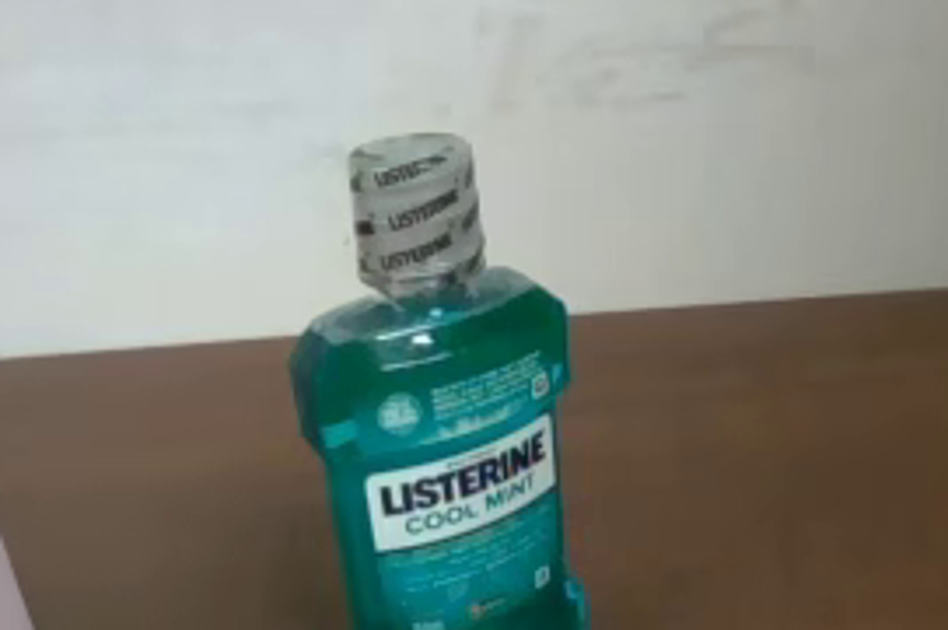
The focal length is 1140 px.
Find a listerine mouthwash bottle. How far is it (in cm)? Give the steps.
Pixel: (428, 365)
Edge pixels: (314, 445), (555, 428)
Size in pixels = √((555 - 314)² + (445 - 428)²) = 242 px
True size ≈ 6.6 cm
Distance from the camera = focal length × true size / size in pixels = 1140 × 6.6 / 242 = 31.1 cm
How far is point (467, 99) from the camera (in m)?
0.57
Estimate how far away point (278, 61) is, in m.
0.56
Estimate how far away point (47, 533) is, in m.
0.47
